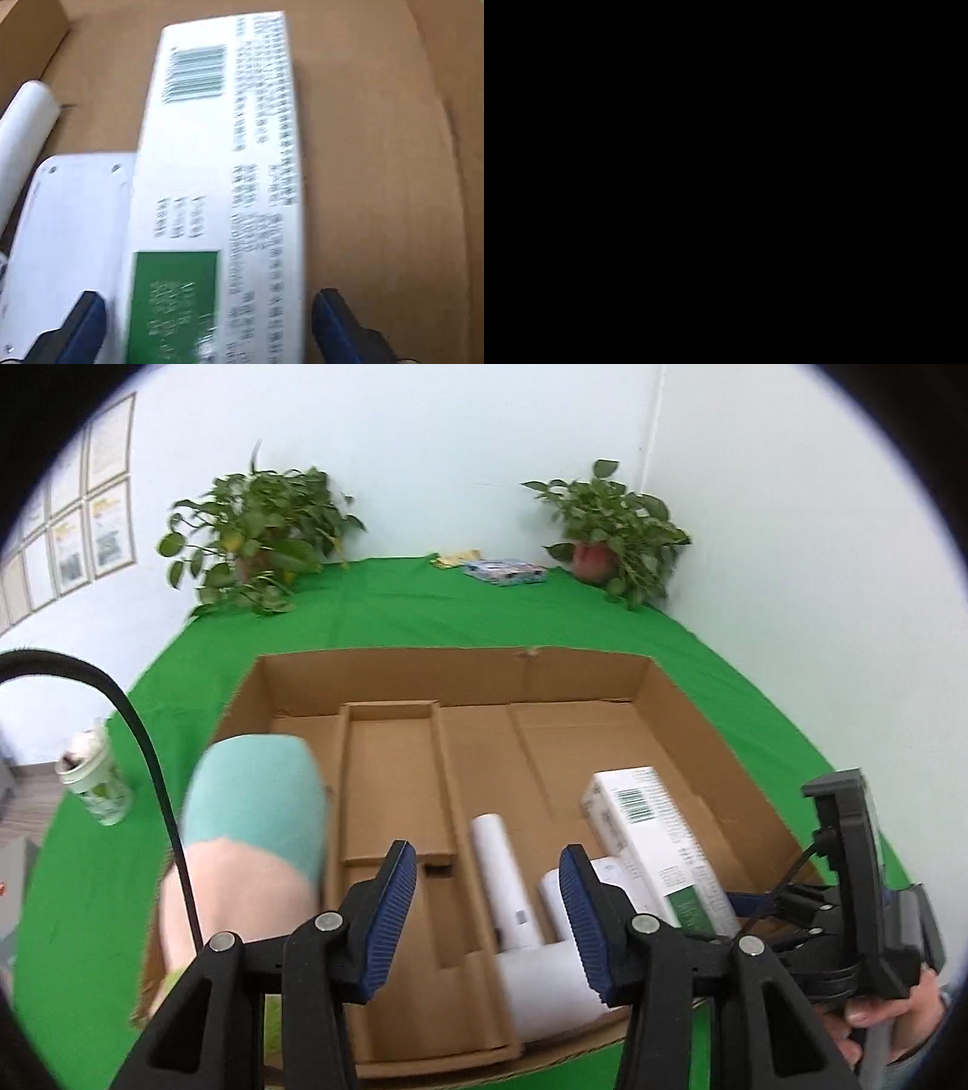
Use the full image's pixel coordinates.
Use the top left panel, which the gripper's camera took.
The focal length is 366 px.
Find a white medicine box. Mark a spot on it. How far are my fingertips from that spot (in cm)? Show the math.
Where the fingertips would meet: pixel (213, 297), depth ≈ 12.9 cm
White medicine box: pixel (216, 215), depth ≈ 12.8 cm
Forward = object depth - fingertip depth = 12.8 - 12.9 = -0.1 cm
Right of the fingertips ≈ 0.1 cm
Down from the fingertips ≈ -3.0 cm
Distance = sqrt(forward^2 + right^2 + down^2) = sqrt((-0.1)^2 + 0.1^2 + (-3.0)^2) = 3.0 cm
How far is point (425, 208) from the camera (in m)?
0.141
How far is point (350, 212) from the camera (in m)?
0.148
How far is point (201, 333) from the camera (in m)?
0.113
